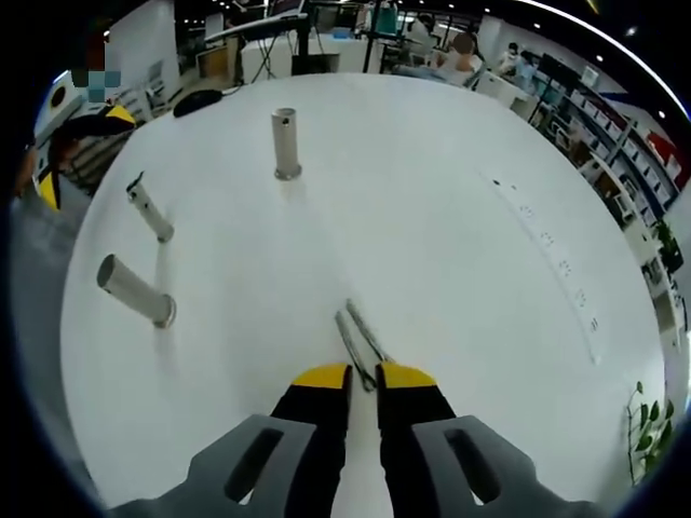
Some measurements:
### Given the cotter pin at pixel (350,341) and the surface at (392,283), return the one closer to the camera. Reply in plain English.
Between the surface at (392,283) and the cotter pin at pixel (350,341), the nearer to the camera turns out to be the cotter pin at pixel (350,341).

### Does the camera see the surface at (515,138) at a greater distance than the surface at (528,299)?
Yes

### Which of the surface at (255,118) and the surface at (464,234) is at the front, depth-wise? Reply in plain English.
Between the surface at (464,234) and the surface at (255,118), the nearer to the camera turns out to be the surface at (464,234).

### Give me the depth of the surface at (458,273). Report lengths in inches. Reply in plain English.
The camera is separated from the surface at (458,273) by 6.4 inches.

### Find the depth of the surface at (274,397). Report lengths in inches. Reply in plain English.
The surface at (274,397) is at a depth of 4.2 inches.

